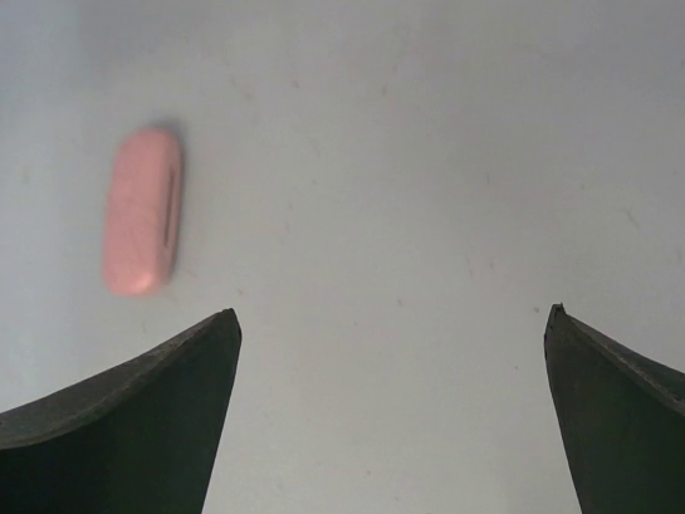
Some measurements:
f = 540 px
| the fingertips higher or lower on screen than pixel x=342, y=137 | lower |
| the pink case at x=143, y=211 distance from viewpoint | 0.47 meters |
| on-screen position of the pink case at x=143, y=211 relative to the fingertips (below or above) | above |
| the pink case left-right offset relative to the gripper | left 0.22 meters |
